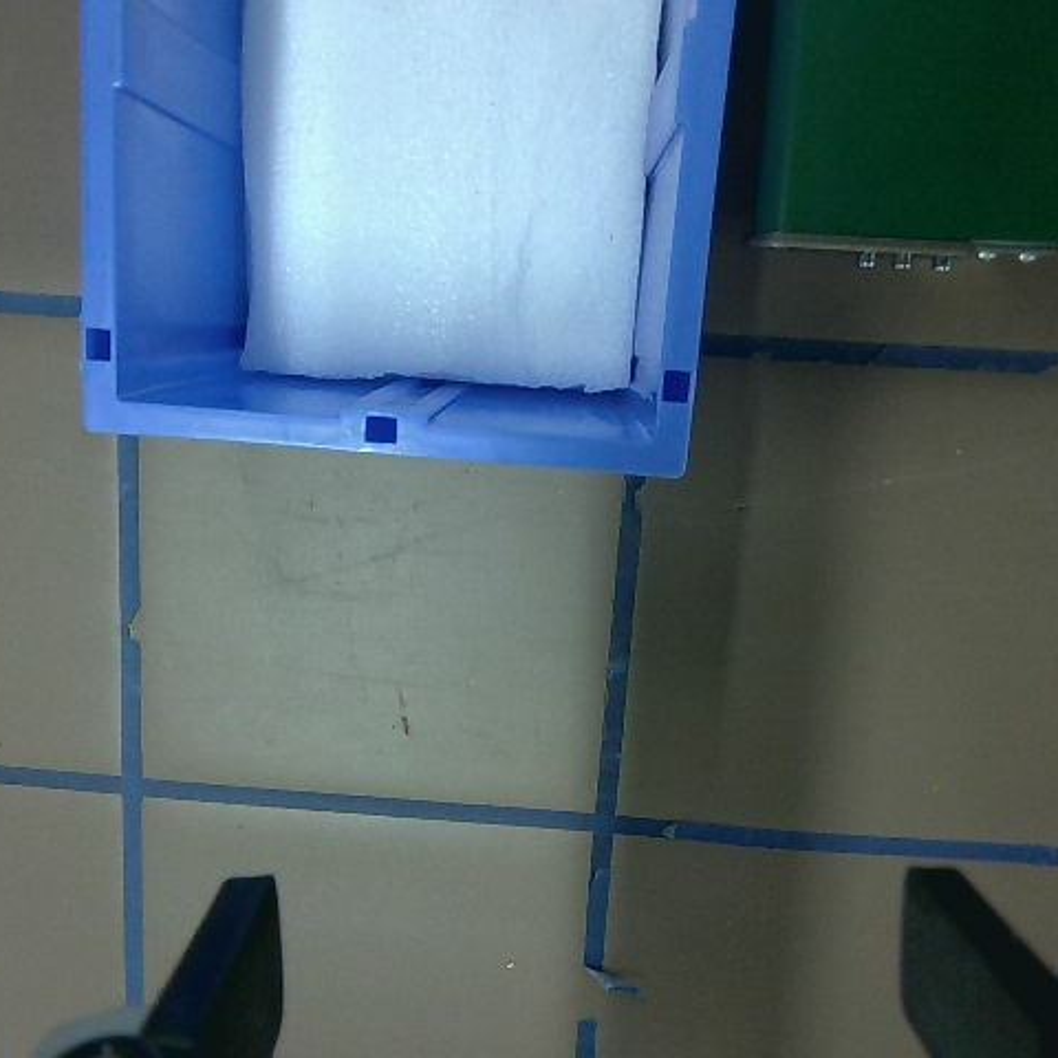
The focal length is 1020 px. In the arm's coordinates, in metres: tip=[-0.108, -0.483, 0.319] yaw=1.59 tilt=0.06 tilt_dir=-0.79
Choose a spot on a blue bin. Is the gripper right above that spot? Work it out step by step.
Blue bin: pixel (162, 164)
Spot straight below the gripper: (567, 545)
Error right in the image ≈ -0.139 m
Error up in the image ≈ 0.157 m
Image right, in the arm's axes = (cos(yaw), sin(yaw)) = (cos(1.59), sin(1.59)) = (-0.019, 1.000)
Image up, in the arm's axes = (-sin(yaw), cos(yaw)) = (-1.000, -0.019)
Move = error right × image right + error up × image up = -0.139 × (-0.019, 1.000) + 0.157 × (-1.000, -0.019) = (-0.154, -0.142) m
Goal = tip + move = (-0.108, -0.483) + (-0.154, -0.142) = (-0.262, -0.625) m
Length of the move = √((-0.154)² + (-0.142)²) = 0.209 m
Lined up (within 0.02 m)? 0.209 ≥ 0.02, so no
